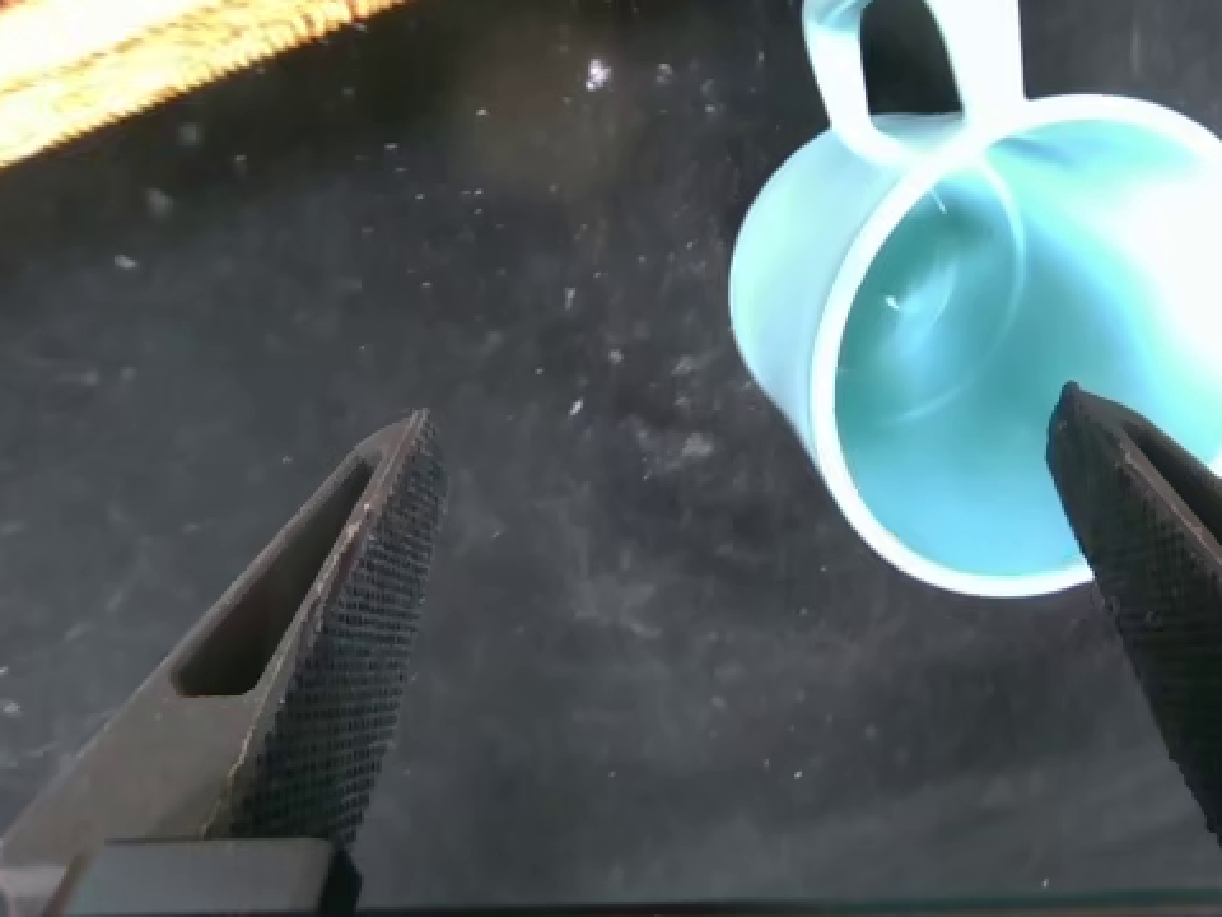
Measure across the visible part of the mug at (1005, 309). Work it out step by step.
Real size ≈ 7.6 cm
Edges: (929, 583), (1066, 95)
Apparent size = √((1066 − 929)² + (583 − 95)²) = 507 px
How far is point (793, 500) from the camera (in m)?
0.234
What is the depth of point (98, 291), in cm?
18.7
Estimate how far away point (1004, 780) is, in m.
0.286
